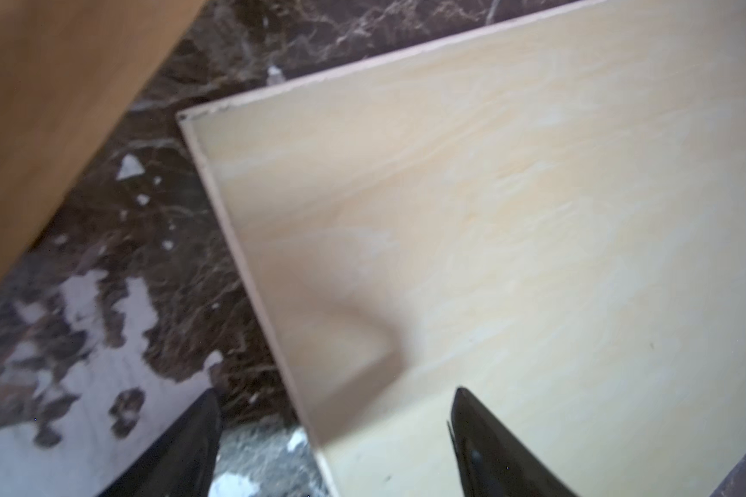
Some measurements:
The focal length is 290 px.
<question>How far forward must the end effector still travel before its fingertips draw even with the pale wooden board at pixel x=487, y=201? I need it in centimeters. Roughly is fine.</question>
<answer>5 centimetres</answer>
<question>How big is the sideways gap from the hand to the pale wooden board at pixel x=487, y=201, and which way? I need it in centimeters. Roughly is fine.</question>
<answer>right by 6 centimetres</answer>
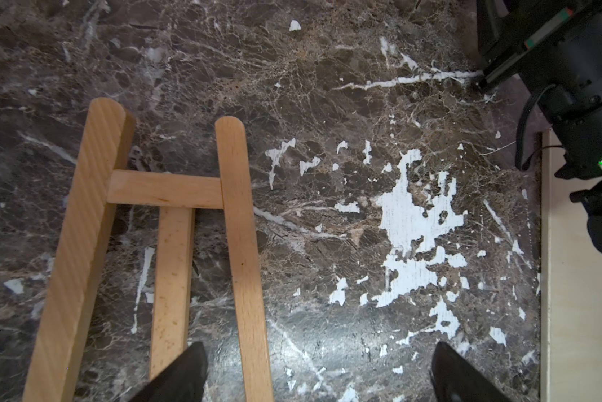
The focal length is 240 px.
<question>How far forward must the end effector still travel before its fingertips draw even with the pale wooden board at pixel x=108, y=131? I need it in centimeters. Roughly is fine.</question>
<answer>8 centimetres</answer>
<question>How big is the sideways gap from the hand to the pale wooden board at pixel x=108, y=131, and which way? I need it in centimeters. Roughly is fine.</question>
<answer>left by 12 centimetres</answer>
